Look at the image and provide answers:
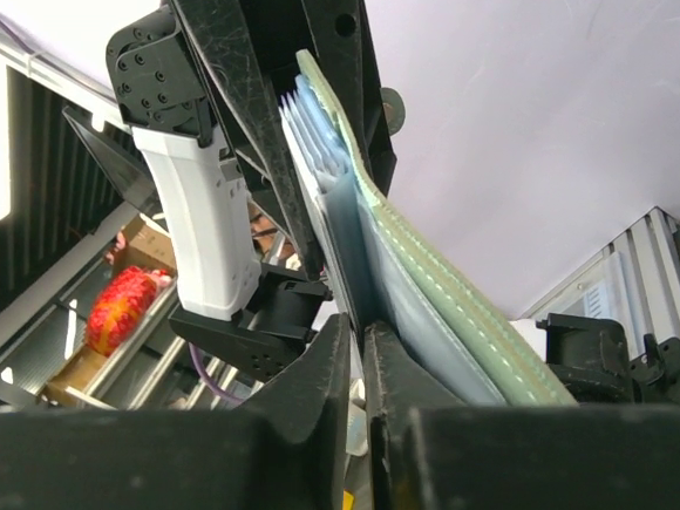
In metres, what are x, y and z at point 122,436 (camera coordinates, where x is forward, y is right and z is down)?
(0.033, -0.014, 0.012)

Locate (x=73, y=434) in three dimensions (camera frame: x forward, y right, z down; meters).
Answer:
(0.034, -0.017, 0.012)

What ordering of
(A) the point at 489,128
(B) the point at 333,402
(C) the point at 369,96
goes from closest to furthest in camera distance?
1. (B) the point at 333,402
2. (C) the point at 369,96
3. (A) the point at 489,128

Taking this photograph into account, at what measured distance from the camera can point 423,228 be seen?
2.438 ft

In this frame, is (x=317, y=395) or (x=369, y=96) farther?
(x=369, y=96)

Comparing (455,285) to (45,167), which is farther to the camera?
(45,167)

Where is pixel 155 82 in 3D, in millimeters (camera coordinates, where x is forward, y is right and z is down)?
(293, -104, -97)

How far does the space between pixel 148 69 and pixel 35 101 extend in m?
3.243

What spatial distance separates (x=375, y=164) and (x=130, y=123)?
18.4 centimetres

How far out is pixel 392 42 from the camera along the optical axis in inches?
23.12

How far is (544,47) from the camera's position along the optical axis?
0.540 m

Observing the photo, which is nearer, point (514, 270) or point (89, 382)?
point (514, 270)

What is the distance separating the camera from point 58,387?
11.097 feet

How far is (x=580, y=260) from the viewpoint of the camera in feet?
2.289

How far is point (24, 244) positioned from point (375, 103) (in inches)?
160.85

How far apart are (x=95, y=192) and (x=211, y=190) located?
14.240 ft

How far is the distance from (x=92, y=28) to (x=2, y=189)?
283.4cm

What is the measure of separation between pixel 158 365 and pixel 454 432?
4167 mm

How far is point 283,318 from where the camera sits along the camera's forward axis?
441 mm

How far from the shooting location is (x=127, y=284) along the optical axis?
392.0 cm

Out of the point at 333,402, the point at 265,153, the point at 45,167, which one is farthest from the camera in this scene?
the point at 45,167

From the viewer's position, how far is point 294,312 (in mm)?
444

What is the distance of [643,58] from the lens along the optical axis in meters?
0.516
